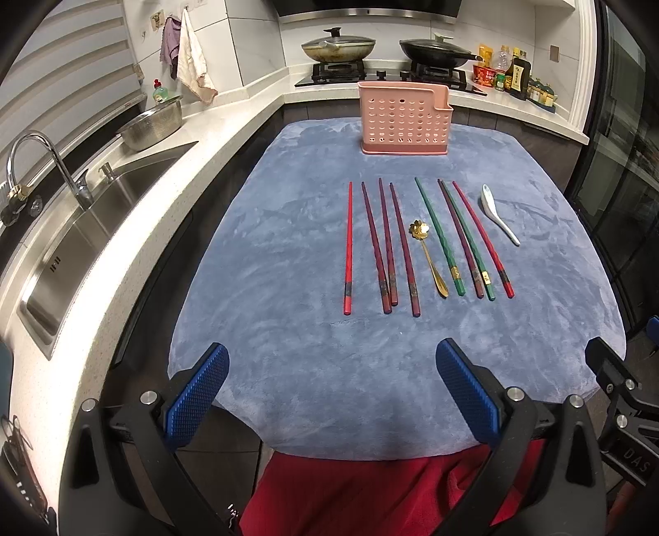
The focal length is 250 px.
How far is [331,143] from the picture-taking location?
52.5 centimetres

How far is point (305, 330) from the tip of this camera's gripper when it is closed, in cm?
14.4

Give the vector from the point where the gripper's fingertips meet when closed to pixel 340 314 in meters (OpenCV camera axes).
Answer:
(0.011, 0.017, 0.145)

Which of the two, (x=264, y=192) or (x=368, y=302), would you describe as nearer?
(x=368, y=302)

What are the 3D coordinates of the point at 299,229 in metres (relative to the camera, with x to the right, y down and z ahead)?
(-0.044, -0.055, 0.361)

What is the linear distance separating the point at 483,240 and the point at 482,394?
0.313 meters

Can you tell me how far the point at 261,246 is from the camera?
35.1cm

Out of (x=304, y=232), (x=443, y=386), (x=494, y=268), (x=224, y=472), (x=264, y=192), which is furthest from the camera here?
(x=224, y=472)

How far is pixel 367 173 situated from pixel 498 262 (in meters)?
0.270

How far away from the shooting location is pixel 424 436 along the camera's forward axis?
18.9cm

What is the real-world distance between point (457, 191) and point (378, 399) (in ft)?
1.155

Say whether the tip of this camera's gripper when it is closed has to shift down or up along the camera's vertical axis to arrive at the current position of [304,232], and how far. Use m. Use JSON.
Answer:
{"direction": "up", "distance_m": 0.085}

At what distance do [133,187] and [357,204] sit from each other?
27.54 inches

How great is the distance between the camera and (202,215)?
0.432 m

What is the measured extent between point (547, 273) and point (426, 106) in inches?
13.93

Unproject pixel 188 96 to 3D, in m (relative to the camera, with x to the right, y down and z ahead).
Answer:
(-0.563, -0.681, 0.722)

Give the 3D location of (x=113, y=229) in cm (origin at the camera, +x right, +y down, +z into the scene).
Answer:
(-38.5, -6.8, 32.4)

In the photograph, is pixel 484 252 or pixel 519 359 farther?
pixel 484 252

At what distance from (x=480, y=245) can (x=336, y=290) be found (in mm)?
212

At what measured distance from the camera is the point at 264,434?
220mm

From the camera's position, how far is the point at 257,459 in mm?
635

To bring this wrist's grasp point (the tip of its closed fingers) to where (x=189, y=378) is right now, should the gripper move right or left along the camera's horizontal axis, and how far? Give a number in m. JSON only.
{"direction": "left", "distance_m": 0.052}

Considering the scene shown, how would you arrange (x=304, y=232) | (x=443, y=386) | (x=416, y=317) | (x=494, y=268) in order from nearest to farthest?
(x=443, y=386) < (x=416, y=317) < (x=494, y=268) < (x=304, y=232)

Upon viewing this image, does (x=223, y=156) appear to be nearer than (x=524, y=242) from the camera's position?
No

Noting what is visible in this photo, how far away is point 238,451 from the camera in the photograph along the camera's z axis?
1.858ft

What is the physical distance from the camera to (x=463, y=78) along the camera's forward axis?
2.420ft

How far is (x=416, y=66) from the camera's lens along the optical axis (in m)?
0.823
